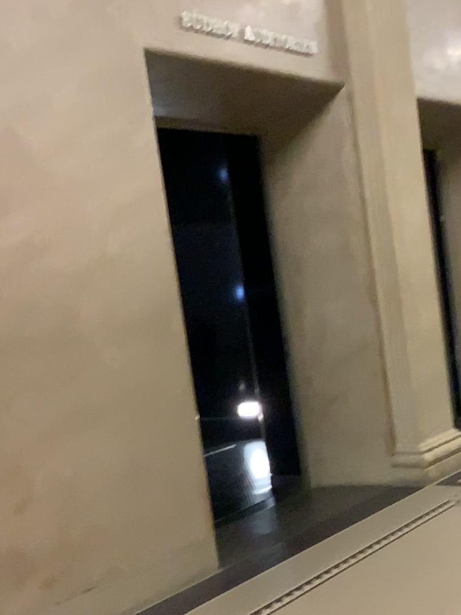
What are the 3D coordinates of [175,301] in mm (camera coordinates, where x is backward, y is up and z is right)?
(-4900, 30, -294)

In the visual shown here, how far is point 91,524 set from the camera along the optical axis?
417 cm

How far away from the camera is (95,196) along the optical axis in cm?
437

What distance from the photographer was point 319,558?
15.1 ft

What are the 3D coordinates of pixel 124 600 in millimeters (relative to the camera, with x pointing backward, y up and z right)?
(-4269, -1402, -504)

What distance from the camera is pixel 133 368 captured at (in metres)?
4.46

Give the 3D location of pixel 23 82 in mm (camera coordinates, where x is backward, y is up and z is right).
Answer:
(-4121, 991, -908)

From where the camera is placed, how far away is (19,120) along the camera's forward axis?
13.4 feet

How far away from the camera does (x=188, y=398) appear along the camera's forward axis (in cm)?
472

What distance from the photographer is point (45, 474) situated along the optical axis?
13.1 ft

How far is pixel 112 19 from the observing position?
4569mm

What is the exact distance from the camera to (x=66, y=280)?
4193 millimetres
